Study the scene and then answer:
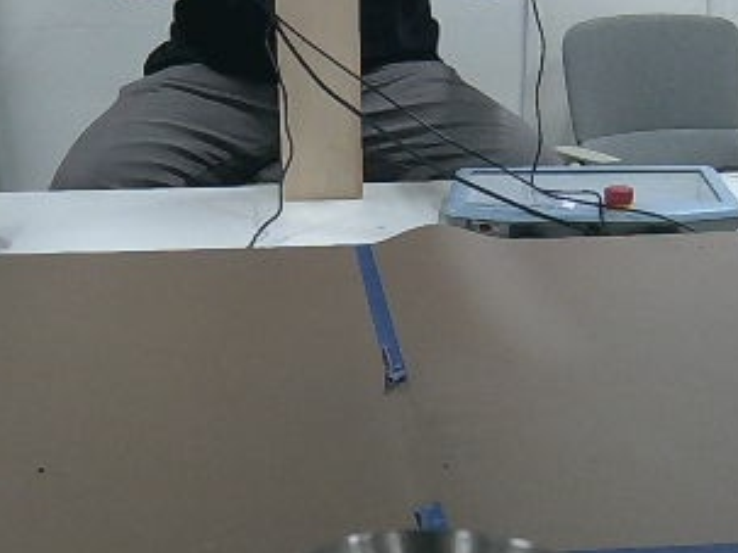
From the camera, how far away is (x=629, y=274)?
2.214ft

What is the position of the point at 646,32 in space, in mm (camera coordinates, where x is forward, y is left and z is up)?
(2424, -586, 514)

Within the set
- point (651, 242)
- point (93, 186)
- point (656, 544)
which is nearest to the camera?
point (656, 544)

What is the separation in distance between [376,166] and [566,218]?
489 mm

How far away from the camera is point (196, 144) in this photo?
1.54 m

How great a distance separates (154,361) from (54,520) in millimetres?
155

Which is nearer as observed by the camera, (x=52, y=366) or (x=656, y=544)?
(x=656, y=544)

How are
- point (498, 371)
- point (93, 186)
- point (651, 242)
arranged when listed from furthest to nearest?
point (93, 186)
point (651, 242)
point (498, 371)

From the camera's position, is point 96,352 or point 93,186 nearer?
point 96,352

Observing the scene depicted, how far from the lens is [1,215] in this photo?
51.06 inches

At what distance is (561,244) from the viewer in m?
0.73

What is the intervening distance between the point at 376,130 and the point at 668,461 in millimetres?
1201

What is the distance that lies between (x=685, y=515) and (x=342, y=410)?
0.16m

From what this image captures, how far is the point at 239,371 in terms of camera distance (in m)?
0.53

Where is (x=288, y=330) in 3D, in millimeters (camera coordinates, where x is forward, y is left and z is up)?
(588, 42, -28)

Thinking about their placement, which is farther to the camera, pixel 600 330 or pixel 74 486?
pixel 600 330

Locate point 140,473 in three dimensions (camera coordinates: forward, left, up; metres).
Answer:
(0.429, 0.087, -0.075)

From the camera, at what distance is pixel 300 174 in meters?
1.33

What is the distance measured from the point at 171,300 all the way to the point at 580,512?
313 mm

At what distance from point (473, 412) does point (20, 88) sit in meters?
2.23

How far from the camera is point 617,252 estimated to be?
0.72 m

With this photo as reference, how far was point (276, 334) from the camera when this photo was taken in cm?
58.0

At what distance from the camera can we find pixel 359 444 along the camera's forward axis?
1.485ft
